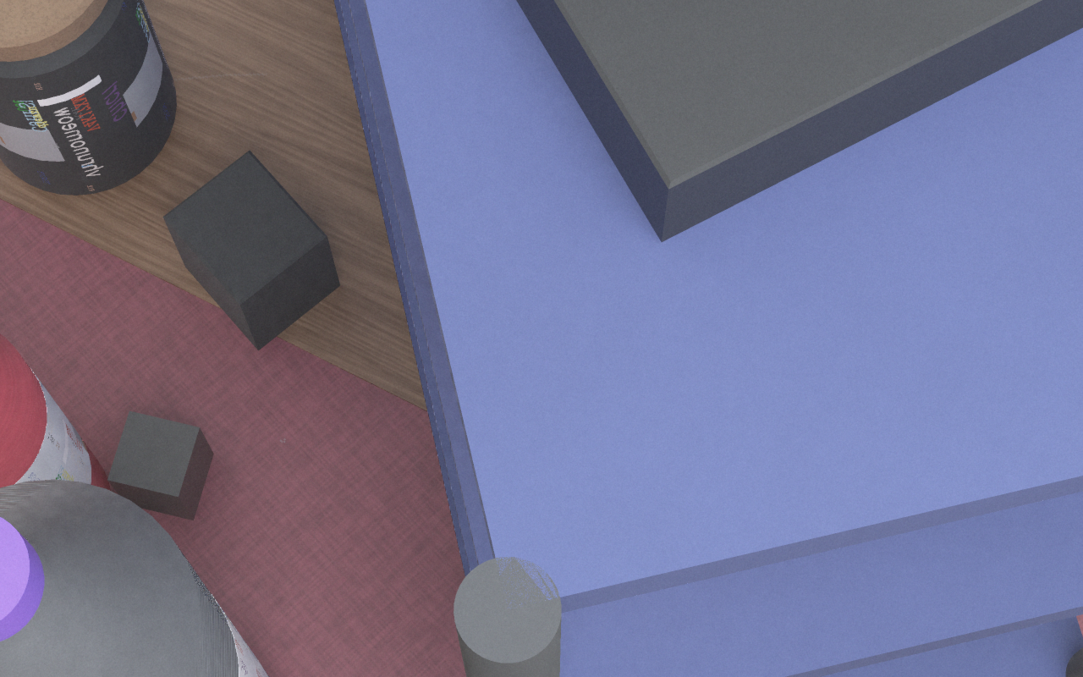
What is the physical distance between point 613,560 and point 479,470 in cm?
2.8

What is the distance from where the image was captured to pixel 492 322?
379 millimetres

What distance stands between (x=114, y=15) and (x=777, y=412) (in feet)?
1.54

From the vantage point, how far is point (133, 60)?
0.81 meters

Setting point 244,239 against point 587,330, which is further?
point 244,239

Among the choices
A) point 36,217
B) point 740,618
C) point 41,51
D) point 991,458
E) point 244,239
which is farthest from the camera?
point 36,217

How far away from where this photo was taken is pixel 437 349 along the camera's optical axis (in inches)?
21.03

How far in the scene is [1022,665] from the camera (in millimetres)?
657

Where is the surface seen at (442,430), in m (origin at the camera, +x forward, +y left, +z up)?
(0.682, 0.031, -0.029)

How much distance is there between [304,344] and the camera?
0.86 m

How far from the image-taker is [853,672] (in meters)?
0.66

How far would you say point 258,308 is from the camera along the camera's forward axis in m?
0.82

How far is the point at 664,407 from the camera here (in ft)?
1.23

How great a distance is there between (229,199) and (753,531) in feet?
1.60

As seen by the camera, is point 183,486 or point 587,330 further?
point 183,486

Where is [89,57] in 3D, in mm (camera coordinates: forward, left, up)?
(782, 164, 102)

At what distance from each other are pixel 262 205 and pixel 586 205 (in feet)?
1.48
